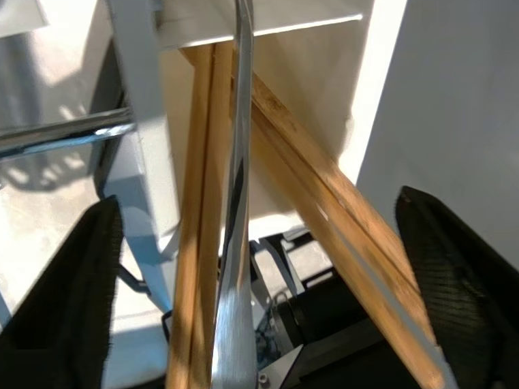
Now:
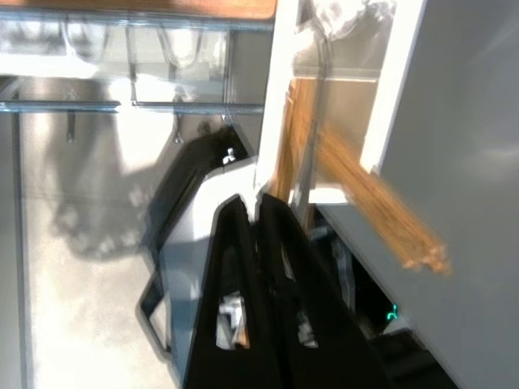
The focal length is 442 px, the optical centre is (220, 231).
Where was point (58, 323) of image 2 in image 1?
[24, 258]
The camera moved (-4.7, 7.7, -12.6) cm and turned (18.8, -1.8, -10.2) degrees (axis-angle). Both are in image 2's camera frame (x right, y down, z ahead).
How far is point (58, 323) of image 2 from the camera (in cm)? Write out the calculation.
In image 1: (24, 258)
Lens distortion: small
Without the rotation = (24, 258) rotated by (-18.8, 1.8, 10.2) degrees = (13, 373)
Shift in y = 373 - 323 = 50 px
Pixels from centre = 373 - 231 = 142 px
Depth = (focal length * move down - pixels from centre * move ahead) / shift = (442 * 7.7 - 142 * (-12.6)) / 50 = (3403.4 - (-1789.2)) / 50 = 5192.6 / 50 = 103.9 cm
